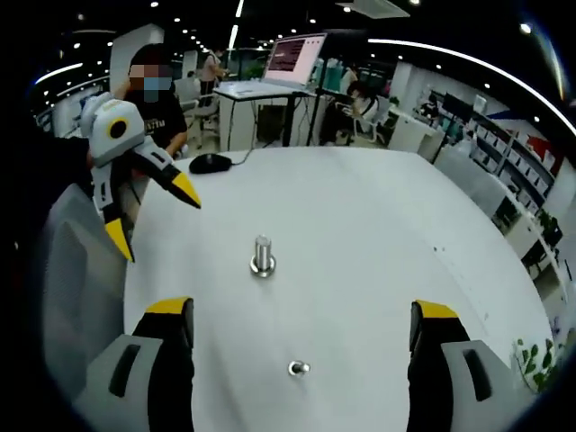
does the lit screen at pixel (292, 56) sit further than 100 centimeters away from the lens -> no
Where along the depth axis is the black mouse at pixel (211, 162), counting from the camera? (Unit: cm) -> approximately 42.3 centimeters
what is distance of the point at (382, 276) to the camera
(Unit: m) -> approximately 0.284 meters
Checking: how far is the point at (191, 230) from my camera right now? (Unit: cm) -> approximately 29.7 centimeters
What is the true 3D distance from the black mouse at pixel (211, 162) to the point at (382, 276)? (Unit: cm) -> approximately 44.2 centimeters
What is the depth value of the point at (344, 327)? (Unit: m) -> approximately 0.218 meters
